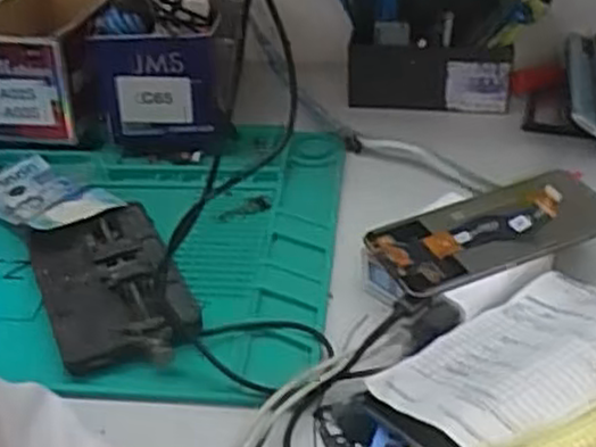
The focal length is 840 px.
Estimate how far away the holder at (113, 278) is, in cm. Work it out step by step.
Edge pixels: (112, 209), (153, 359)
Real size: about 10.5 cm
Size in pixels = sqrt((153 - 112)^2 + (359 - 209)^2) = 156 px
Depth = focal length * real size / size in pixels = 840 * 10.5 / 156 = 56.5 cm
